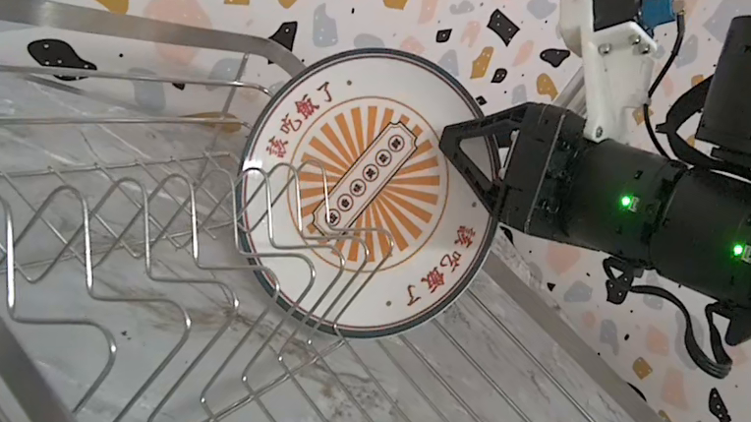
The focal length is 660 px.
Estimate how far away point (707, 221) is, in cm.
31.3
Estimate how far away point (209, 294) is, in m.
0.420
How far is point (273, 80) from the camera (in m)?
0.634
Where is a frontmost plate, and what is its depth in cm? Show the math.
Location: (369, 227)
Endpoints: (347, 52), (377, 336)
Apparent size = sqrt((377 - 347)^2 + (336 - 52)^2) = 286 px
Physical size ≈ 17.9 cm
Distance from the camera = focal length * physical size / apparent size = 660 * 17.9 / 286 = 41.3 cm
